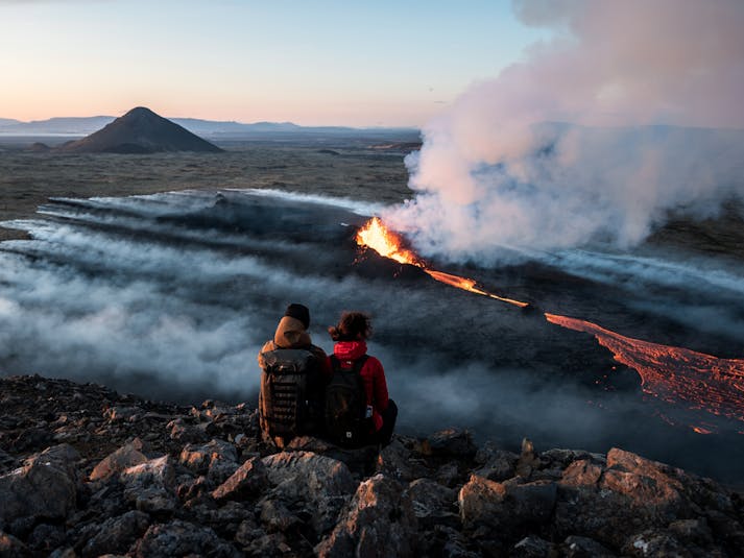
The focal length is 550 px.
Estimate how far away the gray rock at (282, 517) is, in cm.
452.3
